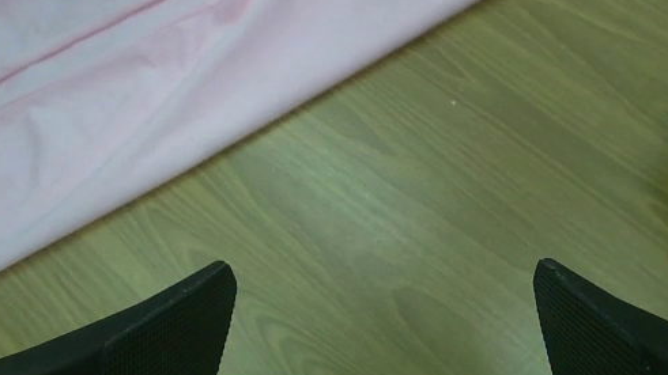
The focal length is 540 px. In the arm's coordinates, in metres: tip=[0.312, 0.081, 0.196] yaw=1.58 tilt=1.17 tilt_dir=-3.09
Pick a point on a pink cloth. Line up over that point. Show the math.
Pink cloth: at (131, 49)
Where the gripper would land: (422, 322)
Gap right in the image ~ -0.212 m
Gap up in the image ~ 0.201 m
Image right, in the arm's axes = (cos(yaw), sin(yaw)) = (cos(1.58), sin(1.58)) = (-0.009, 1.000)
Image up, in the arm's axes = (-sin(yaw), cos(yaw)) = (-1.000, -0.009)
Move = gap right * image right + gap up * image up = -0.212 * (-0.009, 1.000) + 0.201 * (-1.000, -0.009) = (-0.199, -0.214) m
New position = tip + move = (0.312, 0.081) + (-0.199, -0.214) = (0.113, -0.133) m
Length of the move = sqrt((-0.199)**2 + (-0.214)**2) = 0.292 m
Lined up before the move (within 0.02 m)? 0.292 >= 0.02, so no
